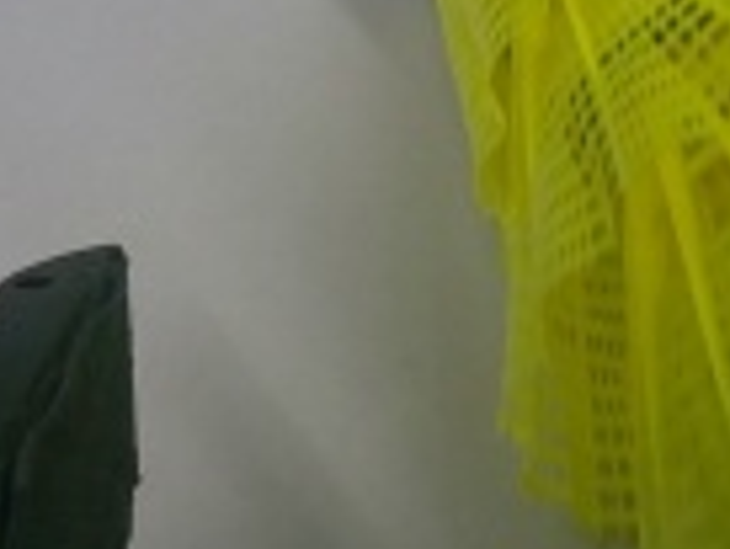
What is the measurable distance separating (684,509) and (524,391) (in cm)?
3.1

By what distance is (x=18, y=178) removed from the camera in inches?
5.59

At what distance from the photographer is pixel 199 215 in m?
0.14

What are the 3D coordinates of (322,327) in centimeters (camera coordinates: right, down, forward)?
(-0.5, 0.6, 13.1)

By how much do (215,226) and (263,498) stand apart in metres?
0.04

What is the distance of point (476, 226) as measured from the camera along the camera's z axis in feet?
0.46

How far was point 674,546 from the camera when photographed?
8.5 centimetres

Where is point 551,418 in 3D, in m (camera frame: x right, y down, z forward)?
(0.018, 0.014, 0.114)

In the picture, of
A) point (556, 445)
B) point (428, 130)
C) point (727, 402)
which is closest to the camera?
point (727, 402)

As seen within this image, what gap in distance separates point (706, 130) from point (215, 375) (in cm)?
6.5

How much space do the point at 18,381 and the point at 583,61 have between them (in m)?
0.05

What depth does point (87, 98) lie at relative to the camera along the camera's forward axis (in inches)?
5.89

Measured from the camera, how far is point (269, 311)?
13.2 cm

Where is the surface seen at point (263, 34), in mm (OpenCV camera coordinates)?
(-14, -33, 156)

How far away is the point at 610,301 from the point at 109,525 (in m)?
0.04

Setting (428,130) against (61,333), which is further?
(428,130)

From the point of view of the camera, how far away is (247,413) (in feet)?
0.41

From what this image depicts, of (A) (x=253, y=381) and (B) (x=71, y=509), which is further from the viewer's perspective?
(A) (x=253, y=381)

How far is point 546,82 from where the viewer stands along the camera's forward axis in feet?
0.31

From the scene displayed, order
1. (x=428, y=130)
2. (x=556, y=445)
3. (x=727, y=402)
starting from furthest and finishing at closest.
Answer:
1. (x=428, y=130)
2. (x=556, y=445)
3. (x=727, y=402)

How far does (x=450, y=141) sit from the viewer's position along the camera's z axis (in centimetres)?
14.7

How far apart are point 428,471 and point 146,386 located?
0.106 feet
